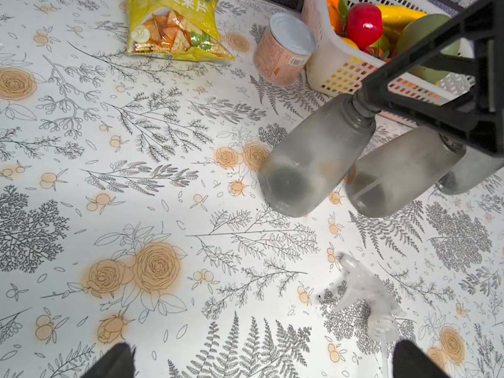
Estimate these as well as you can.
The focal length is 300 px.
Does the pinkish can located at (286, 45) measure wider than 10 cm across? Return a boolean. False
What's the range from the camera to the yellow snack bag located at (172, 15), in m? Around 0.364 m.
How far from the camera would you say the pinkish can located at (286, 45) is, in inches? I'd estimate 16.2 in.
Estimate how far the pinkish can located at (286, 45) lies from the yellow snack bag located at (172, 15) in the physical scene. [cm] Straight line: 15.0 cm.
